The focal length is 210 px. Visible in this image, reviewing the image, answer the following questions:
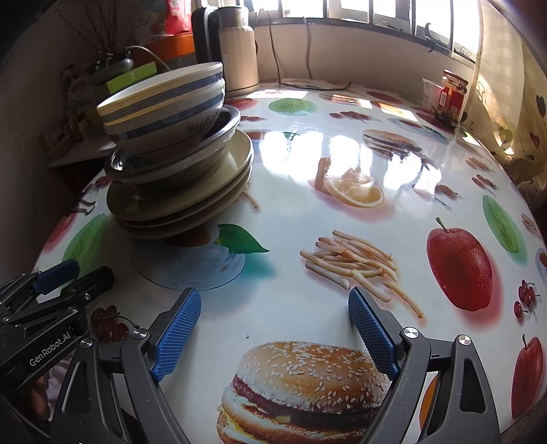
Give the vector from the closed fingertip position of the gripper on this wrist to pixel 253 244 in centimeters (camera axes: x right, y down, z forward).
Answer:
(-1.5, -2.8, 2.0)

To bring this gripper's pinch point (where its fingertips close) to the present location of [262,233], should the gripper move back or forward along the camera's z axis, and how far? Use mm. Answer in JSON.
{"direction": "forward", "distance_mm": 25}

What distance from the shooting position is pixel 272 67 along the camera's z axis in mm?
533

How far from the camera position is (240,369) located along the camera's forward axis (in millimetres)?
96

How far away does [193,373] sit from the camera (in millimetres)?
95

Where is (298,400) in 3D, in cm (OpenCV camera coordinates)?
(1.3, 8.7, 8.3)

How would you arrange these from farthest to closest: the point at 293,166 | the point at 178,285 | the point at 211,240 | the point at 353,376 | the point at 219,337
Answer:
the point at 293,166 → the point at 211,240 → the point at 178,285 → the point at 219,337 → the point at 353,376

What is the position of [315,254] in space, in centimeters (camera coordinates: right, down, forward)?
(2.9, 1.5, 14.0)

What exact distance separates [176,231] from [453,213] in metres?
0.25

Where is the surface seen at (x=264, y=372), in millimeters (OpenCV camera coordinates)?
(-5, 75, 95)

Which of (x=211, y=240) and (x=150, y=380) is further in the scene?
(x=211, y=240)

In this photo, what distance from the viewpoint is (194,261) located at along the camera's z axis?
0.14m

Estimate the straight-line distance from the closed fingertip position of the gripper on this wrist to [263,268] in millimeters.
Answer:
17

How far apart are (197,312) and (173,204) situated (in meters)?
0.07

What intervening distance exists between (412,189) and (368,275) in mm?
117

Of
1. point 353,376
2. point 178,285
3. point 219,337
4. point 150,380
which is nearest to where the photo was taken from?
point 150,380

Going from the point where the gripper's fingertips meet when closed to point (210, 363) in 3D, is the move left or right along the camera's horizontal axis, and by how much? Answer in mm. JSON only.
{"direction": "left", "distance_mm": 37}

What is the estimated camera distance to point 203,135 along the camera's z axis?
14.8 centimetres

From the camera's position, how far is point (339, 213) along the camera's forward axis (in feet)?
0.53

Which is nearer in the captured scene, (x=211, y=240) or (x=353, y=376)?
(x=353, y=376)

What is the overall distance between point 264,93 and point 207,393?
20.07 inches

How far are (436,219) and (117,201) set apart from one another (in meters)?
0.28

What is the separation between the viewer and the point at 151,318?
0.12 metres

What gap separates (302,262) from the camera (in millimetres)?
137

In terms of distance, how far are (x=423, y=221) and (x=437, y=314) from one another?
8.3cm

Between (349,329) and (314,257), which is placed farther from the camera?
(314,257)

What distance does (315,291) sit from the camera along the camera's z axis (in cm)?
12.4
